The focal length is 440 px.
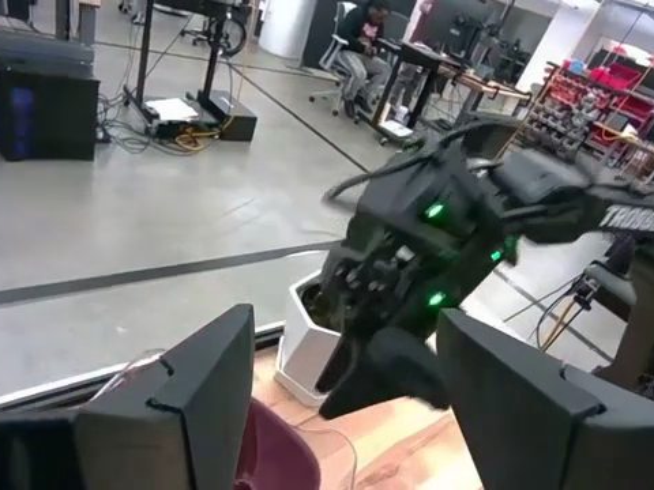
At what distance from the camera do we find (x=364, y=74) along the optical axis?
4.319m

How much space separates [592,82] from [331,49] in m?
2.588

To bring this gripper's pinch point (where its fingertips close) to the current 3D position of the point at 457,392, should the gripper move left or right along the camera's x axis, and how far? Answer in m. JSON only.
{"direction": "right", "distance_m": 0.022}

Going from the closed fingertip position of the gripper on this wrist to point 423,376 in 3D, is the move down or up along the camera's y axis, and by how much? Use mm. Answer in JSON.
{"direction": "down", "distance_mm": 68}

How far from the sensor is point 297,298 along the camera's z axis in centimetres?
57.1

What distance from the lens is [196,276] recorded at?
6.429 ft

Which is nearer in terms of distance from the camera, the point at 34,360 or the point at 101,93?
the point at 34,360

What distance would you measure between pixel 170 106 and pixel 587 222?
3161 mm

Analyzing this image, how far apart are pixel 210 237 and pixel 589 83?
4165 mm

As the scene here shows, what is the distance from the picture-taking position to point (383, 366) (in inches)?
11.75

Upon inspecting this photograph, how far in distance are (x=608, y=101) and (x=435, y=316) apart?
16.541 feet

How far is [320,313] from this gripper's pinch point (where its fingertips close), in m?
0.469

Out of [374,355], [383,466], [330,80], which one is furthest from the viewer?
[330,80]

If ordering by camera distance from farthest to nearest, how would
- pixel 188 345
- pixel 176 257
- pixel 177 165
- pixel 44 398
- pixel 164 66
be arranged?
pixel 164 66 > pixel 177 165 > pixel 176 257 > pixel 44 398 > pixel 188 345

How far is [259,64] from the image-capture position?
5.083 meters

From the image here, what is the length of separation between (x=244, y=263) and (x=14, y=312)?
96.4cm

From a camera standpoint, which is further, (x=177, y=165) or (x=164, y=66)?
(x=164, y=66)

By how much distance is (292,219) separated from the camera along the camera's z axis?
2.633 meters

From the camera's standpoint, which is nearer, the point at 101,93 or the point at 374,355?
the point at 374,355

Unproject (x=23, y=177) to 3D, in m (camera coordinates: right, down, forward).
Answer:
(-1.505, -0.335, 2.120)

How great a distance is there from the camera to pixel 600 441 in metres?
0.057

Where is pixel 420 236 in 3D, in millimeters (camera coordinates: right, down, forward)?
(66, -6, 318)

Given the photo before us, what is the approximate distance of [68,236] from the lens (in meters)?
1.905

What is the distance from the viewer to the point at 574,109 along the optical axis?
4453mm

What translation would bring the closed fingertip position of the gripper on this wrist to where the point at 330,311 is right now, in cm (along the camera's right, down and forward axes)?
(-0.3, 6.5, 45.9)

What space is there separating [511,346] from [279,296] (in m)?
1.975

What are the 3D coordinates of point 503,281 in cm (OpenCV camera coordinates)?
(110.9, 22.8, 281.5)
